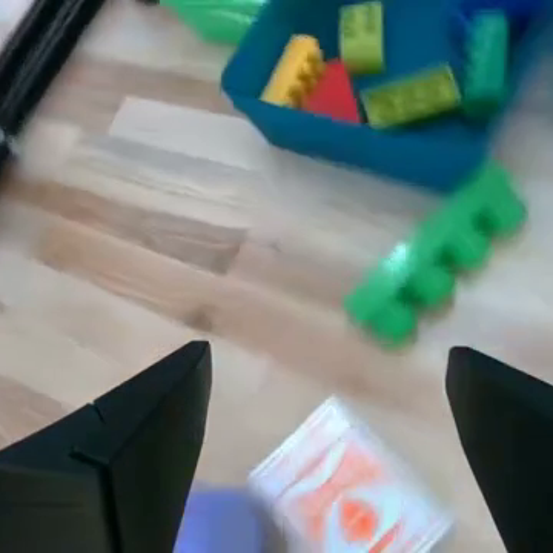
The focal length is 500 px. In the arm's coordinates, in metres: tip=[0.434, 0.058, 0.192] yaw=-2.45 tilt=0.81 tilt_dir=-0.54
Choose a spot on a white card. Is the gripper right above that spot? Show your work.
White card: at (346, 484)
Spot straight below the gripper: (418, 439)
Gap right in the image: about -0.039 m
Gap up in the image: about -0.025 m
Image right, in the arm's axes = (cos(yaw), sin(yaw)) = (cos(-2.45), sin(-2.45)) = (-0.770, -0.638)
Image up, in the arm's axes = (-sin(yaw), cos(yaw)) = (0.638, -0.770)
Move = gap right * image right + gap up * image up = -0.039 * (-0.770, -0.638) + (-0.025) * (0.638, -0.770) = (0.014, 0.044) m
Goal = tip + move = (0.434, 0.058) + (0.014, 0.044) = (0.448, 0.102) m
Length of the move = sqrt(0.014^2 + 0.044^2) = 0.046 m
Lined up (within 0.02 m)? 0.046 >= 0.02, so no
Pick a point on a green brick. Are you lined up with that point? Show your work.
Green brick: at (438, 254)
Spot straight below the gripper: (418, 439)
Gap right in the image: about 0.023 m
Gap up in the image: about 0.102 m
Image right, in the arm's axes = (cos(yaw), sin(yaw)) = (cos(-2.45), sin(-2.45)) = (-0.770, -0.638)
Image up, in the arm's axes = (-sin(yaw), cos(yaw)) = (0.638, -0.770)
Move = gap right * image right + gap up * image up = 0.023 * (-0.770, -0.638) + 0.102 * (0.638, -0.770) = (0.047, -0.093) m
Goal = tip + move = (0.434, 0.058) + (0.047, -0.093) = (0.481, -0.035) m
Length of the move = sqrt(0.047^2 + (-0.093)^2) = 0.104 m
Lined up (within 0.02 m)? 0.104 >= 0.02, so no
